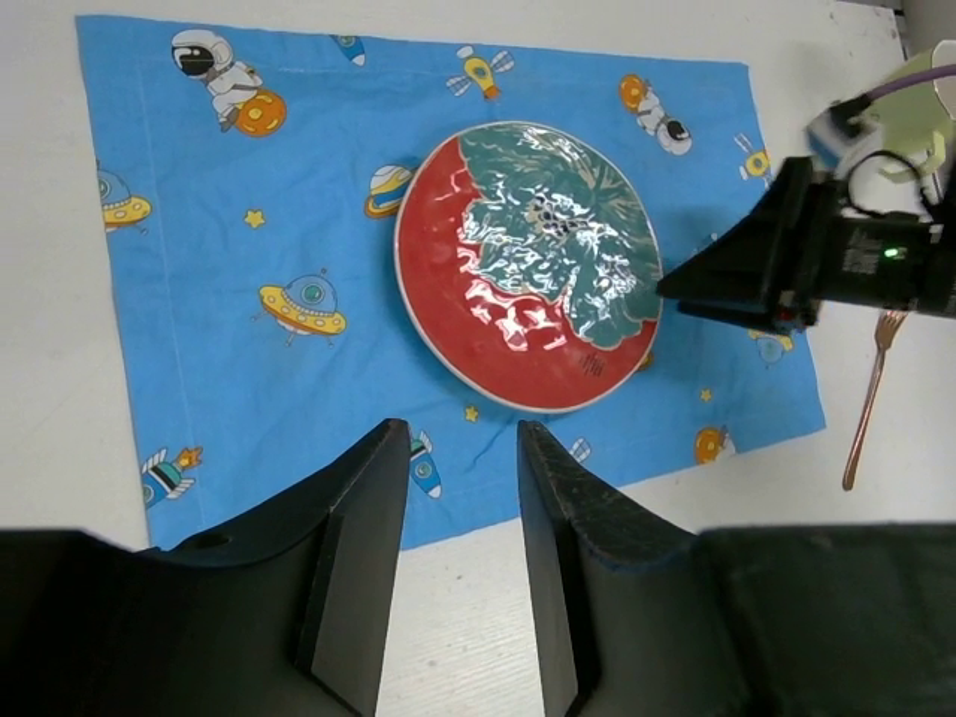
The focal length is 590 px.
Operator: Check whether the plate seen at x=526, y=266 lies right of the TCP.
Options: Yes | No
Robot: Yes
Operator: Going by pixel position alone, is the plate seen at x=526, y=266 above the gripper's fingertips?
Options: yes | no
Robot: yes
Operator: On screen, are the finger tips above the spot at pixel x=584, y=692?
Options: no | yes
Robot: yes
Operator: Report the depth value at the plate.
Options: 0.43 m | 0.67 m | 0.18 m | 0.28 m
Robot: 0.43 m
